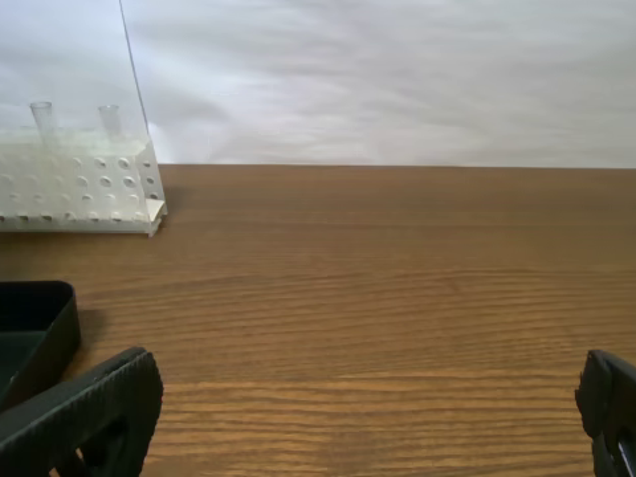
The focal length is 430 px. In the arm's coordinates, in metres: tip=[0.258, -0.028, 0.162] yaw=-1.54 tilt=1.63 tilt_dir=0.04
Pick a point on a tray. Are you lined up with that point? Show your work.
Tray: pixel (12, 319)
Going straight down, the gripper lands: below the picture
Error right in the picture ≈ -0.267 m
Error up in the picture ≈ 0.155 m
Picture right, in the arm's axes = (cos(yaw), sin(yaw)) = (cos(-1.54), sin(-1.54)) = (0.031, -1.000)
Picture up, in the arm's axes = (-sin(yaw), cos(yaw)) = (1.000, 0.031)
Move = error right × picture right + error up × picture up = -0.267 × (0.031, -1.000) + 0.155 × (1.000, 0.031) = (0.147, 0.272) m
Goal = tip + move = (0.258, -0.028) + (0.147, 0.272) = (0.405, 0.244) m
Length of the move = √(0.147² + 0.272²) = 0.309 m
Lined up (within 0.02 m)? 0.309 ≥ 0.02, so no
